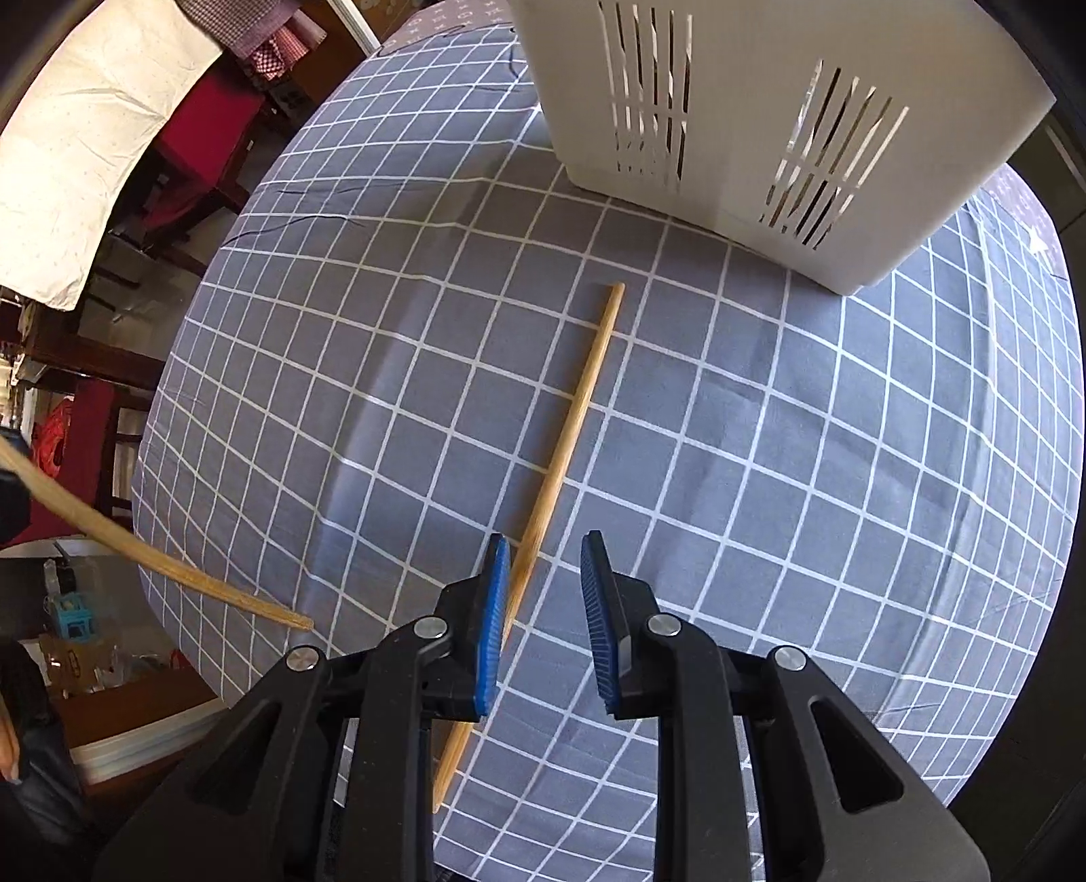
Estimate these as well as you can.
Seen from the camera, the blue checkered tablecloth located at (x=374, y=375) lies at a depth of 163 millimeters.
